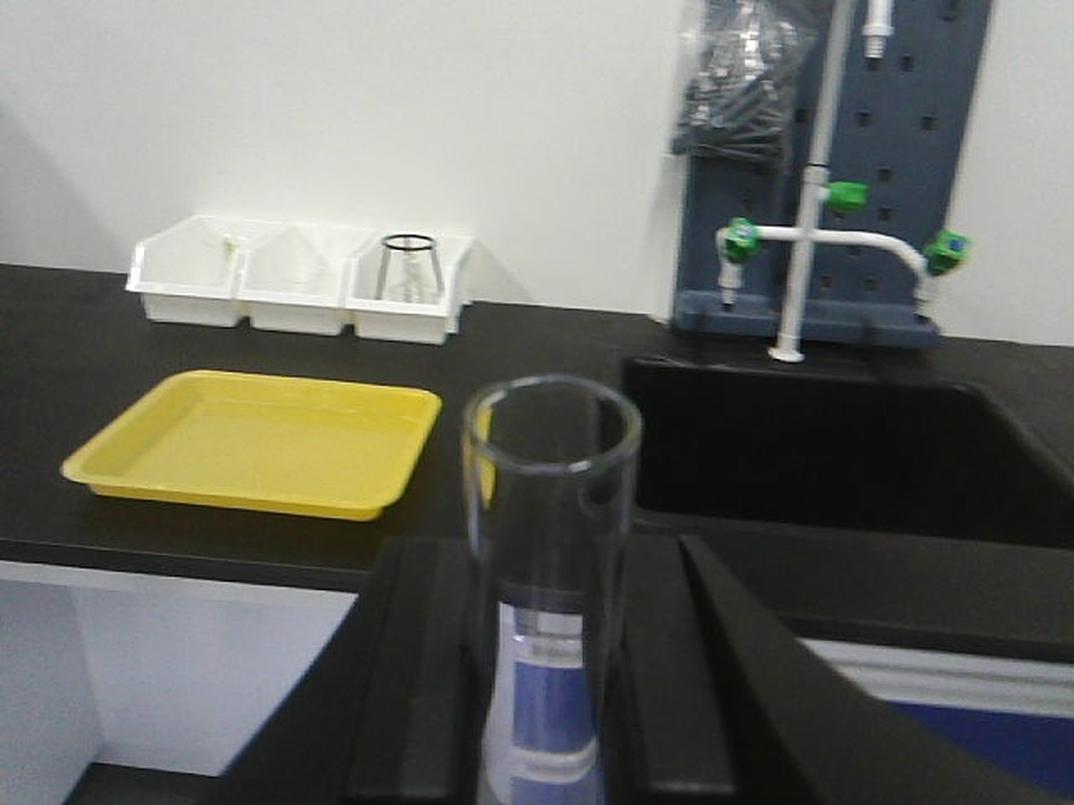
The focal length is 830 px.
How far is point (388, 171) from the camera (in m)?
1.383
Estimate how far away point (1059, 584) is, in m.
0.805
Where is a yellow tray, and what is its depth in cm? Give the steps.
Position in the image: (323, 448)
Edge pixels: (106, 427), (417, 457)
Apparent size = √((417 - 106)² + (457 - 427)²) = 312 px
Actual size ≈ 34.1 cm
Depth = focal length × actual size / apparent size = 830 × 34.1 / 312 = 90.7 cm
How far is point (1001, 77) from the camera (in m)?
1.257
